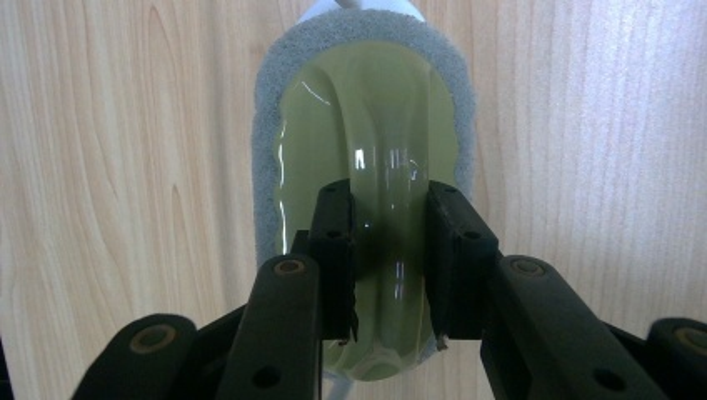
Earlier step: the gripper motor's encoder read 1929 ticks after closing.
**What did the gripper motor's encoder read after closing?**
It read 1929 ticks.

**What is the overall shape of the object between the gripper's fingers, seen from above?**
It is an elongated oval.

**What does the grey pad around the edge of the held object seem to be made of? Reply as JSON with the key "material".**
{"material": "sponge or foam"}

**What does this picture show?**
A black two-fingered gripper is closed around the raised handle of a glossy olive-green scrubber with a grey spongy pad, above a pale wood-grain surface.

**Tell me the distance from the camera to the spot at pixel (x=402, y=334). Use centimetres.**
Its depth is about 10.0 cm.

